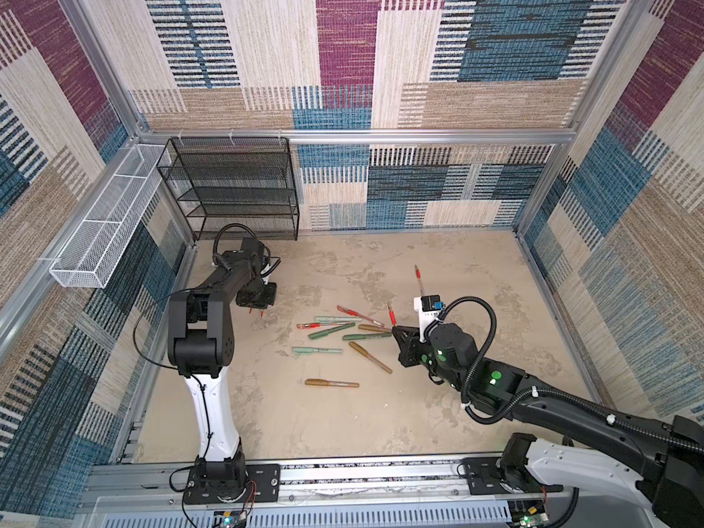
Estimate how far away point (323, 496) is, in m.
0.737
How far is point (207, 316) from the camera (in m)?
0.564
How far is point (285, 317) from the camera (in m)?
1.011
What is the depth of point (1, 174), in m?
0.578
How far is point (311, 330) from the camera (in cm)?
99.7
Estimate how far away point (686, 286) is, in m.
0.663
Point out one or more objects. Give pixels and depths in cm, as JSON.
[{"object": "aluminium front rail", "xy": [108, 497], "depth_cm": 73.9}, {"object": "brown pen diagonal", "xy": [366, 354], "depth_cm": 92.8}, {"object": "black wire mesh shelf", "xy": [227, 188], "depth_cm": 111.1}, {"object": "white wire mesh basket", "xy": [90, 254], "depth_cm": 72.0}]
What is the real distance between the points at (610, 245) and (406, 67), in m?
0.665
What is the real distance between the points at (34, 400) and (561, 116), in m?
1.377
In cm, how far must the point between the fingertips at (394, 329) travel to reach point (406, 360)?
11.0
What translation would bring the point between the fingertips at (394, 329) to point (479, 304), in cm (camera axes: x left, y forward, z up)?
-13.8, -14.1, 7.1
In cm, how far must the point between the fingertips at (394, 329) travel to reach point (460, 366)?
21.6
